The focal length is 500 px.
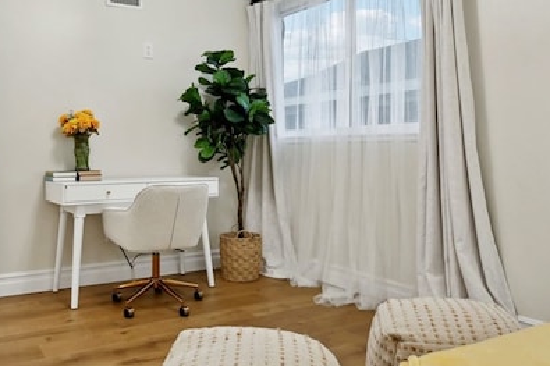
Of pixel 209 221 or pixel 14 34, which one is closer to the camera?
pixel 14 34

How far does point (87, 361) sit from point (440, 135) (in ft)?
7.34

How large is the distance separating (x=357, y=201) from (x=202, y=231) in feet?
3.71

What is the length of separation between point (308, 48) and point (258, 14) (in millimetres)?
731

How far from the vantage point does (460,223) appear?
2.88 metres

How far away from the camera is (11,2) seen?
3.27 metres

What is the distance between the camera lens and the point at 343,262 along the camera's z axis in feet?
12.0

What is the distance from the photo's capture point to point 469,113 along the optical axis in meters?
2.87

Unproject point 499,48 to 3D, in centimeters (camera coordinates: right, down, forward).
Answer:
(119, -73, 282)

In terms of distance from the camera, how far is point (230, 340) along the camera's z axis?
144cm

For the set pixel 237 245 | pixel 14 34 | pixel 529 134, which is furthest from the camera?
pixel 237 245

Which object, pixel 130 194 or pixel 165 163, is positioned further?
pixel 165 163

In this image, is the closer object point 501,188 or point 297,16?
point 501,188

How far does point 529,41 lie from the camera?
2.69 metres

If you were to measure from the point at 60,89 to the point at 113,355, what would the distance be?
2037 millimetres

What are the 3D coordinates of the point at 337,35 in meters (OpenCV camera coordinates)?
(0.44, -1.07, 3.63)

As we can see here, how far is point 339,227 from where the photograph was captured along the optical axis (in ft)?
12.0

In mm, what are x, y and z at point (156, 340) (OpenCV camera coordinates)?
(-636, 837, 2653)

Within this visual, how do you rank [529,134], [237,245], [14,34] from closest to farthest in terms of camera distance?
[529,134]
[14,34]
[237,245]

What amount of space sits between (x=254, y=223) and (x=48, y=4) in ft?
7.97

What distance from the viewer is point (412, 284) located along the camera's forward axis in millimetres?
3286

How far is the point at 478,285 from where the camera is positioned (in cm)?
283

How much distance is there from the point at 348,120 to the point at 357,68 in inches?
14.1
